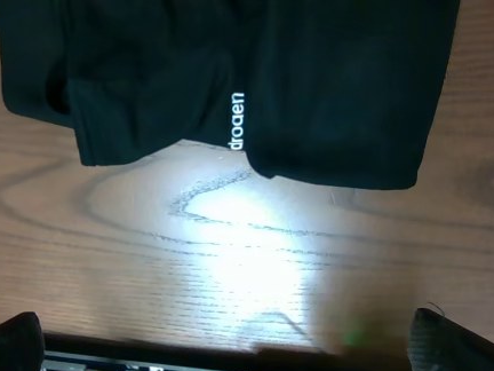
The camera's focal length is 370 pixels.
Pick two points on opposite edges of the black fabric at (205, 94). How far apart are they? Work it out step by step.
True size: about 33.1 cm
Opposite edges: (4, 94), (439, 94)
Apparent size = 439 - 4 = 435 px
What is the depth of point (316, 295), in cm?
33.1
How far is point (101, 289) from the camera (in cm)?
37.7
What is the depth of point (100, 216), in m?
0.346
